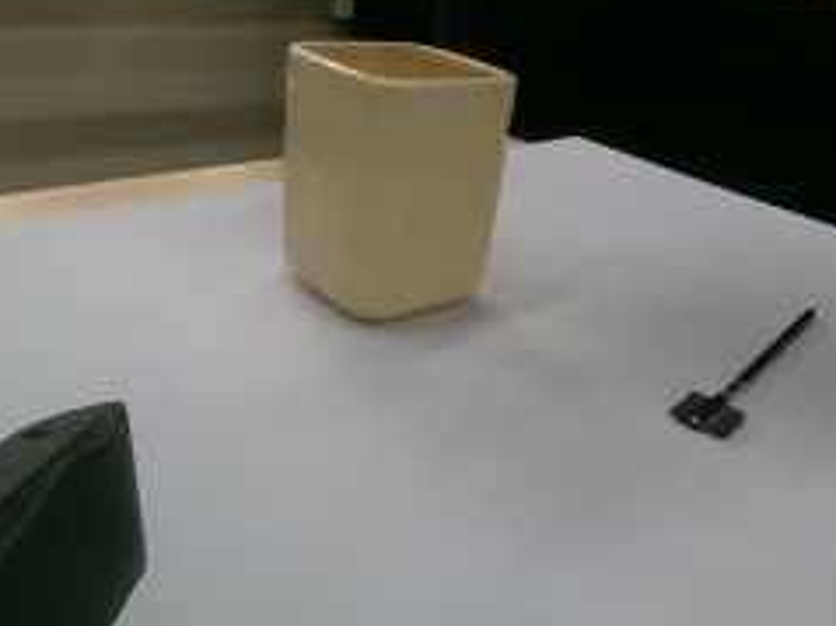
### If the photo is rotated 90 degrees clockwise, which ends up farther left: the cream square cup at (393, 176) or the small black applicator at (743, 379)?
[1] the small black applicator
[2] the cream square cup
1

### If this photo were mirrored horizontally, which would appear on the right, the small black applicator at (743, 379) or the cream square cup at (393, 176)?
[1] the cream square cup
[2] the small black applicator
1

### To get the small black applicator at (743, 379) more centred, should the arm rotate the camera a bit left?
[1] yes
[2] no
2

